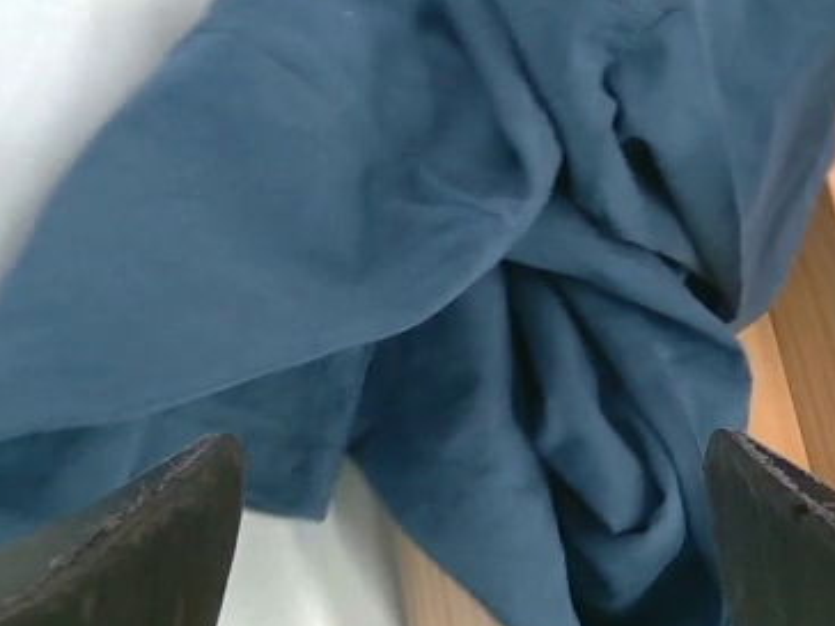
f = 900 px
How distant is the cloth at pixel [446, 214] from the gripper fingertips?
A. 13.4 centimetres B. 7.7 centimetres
B. 7.7 centimetres

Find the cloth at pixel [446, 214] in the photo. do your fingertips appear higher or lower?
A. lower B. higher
A. lower

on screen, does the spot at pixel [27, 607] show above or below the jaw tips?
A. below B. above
A. below

